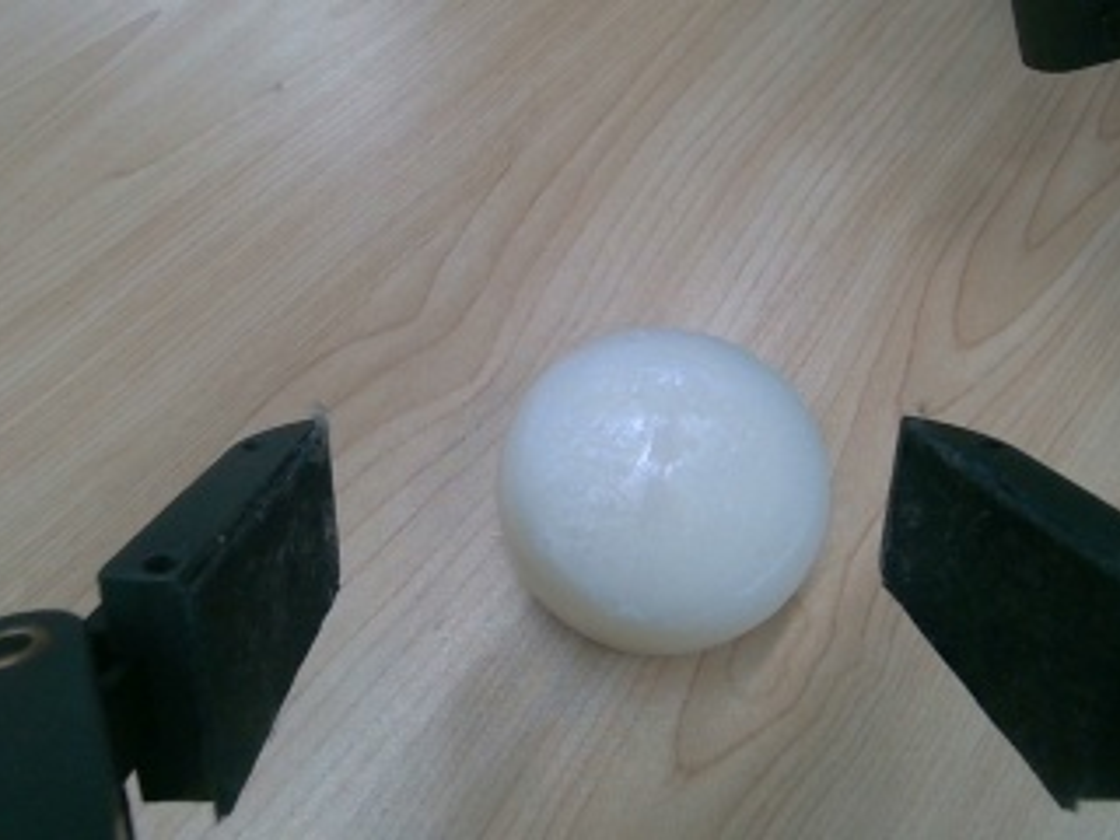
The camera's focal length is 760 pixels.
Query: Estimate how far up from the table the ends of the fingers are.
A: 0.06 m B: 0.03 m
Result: A
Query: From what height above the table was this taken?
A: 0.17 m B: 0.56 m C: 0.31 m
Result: A
